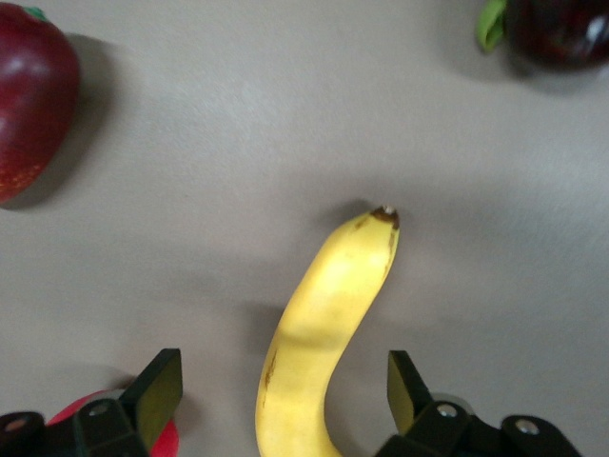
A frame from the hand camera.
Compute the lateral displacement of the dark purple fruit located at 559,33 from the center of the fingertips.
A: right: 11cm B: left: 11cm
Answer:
A
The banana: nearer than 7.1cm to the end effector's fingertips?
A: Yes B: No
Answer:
A
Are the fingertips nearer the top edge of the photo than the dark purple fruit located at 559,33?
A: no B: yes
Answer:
A
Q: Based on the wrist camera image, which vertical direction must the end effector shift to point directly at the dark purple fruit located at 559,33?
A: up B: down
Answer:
A
